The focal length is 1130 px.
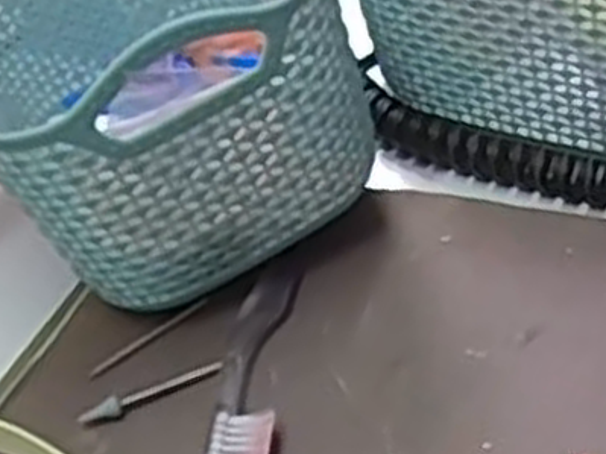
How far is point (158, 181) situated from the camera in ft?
1.059

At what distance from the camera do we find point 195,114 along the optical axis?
1.033 ft

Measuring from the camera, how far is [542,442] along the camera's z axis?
30.2 centimetres

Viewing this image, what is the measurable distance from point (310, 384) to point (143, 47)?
108 mm

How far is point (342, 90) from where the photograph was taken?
0.339 meters

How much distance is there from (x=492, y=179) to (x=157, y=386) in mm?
130

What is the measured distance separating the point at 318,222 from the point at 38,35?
16.2cm

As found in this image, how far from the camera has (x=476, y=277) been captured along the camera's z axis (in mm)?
352

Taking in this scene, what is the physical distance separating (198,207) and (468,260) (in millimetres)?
88

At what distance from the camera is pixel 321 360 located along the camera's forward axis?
33.9 centimetres

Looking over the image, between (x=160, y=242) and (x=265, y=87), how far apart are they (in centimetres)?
5.6

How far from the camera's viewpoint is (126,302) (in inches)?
13.99

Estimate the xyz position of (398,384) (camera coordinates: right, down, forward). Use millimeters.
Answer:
(28, 46, 327)

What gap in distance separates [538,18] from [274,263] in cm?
11.3

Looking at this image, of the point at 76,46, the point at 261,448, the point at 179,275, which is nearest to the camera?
the point at 261,448

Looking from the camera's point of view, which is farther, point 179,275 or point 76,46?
point 76,46

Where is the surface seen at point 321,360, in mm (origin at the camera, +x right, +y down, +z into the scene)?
(6, 40, 339)

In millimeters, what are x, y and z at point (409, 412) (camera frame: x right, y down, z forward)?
(30, 52, 319)

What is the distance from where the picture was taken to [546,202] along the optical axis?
0.374 m

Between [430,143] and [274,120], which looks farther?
[430,143]

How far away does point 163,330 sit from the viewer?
1.185ft

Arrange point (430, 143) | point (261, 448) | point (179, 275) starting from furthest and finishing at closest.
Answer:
point (430, 143)
point (179, 275)
point (261, 448)

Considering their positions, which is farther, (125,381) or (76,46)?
(76,46)
